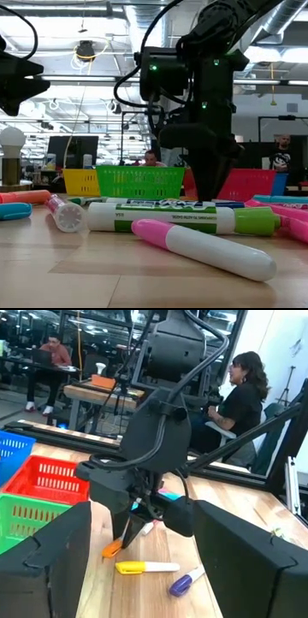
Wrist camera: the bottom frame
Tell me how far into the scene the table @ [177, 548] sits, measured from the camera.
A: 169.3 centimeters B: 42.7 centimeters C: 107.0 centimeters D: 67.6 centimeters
B: 42.7 centimeters
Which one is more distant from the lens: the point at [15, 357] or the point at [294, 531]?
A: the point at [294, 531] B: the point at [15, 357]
B: the point at [15, 357]
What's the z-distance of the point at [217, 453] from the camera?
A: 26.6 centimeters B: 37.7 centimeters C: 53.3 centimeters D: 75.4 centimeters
D: 75.4 centimeters
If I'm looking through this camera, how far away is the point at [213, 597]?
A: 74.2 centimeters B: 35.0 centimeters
B: 35.0 centimeters
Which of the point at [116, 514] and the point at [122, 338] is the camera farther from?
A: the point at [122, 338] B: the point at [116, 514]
A: the point at [122, 338]
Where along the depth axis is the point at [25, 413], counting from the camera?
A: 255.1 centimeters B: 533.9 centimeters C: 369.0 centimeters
C: 369.0 centimeters
